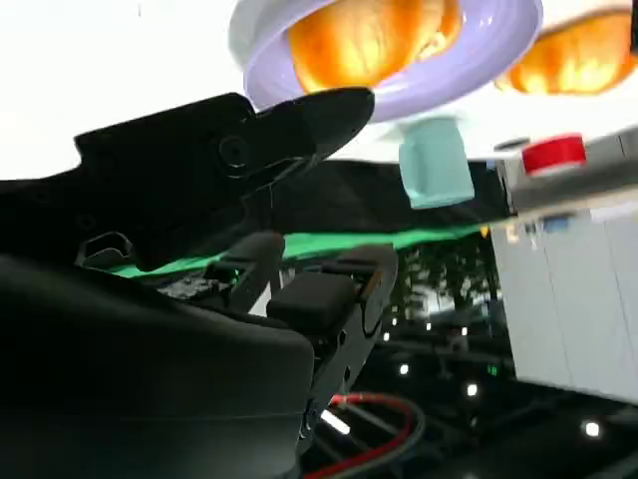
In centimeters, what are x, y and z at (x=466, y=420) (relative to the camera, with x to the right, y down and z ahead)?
(148.8, 180.6, 394.3)

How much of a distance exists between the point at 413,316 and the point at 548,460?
222.3 centimetres

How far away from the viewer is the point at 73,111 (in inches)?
12.06

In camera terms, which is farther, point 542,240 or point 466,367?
point 466,367

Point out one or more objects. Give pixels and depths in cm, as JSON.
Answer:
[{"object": "plate", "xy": [498, 45], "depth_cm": 27.7}, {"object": "mug", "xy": [437, 165], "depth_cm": 45.3}]

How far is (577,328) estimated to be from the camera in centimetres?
210.9

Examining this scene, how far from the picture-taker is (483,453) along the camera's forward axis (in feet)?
11.31

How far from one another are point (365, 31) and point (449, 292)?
4812mm

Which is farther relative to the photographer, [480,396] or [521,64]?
[480,396]

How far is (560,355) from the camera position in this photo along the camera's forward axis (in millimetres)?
2246

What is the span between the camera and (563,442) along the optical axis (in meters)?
3.15

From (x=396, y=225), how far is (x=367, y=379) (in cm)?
497.6

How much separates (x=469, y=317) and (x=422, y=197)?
4573 mm

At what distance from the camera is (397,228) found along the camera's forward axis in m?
1.00

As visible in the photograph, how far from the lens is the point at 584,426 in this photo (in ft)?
10.45

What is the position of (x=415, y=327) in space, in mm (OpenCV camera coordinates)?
(1249, 1107, 5109)

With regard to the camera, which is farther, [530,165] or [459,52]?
[530,165]

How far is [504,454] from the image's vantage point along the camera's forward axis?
10.932ft
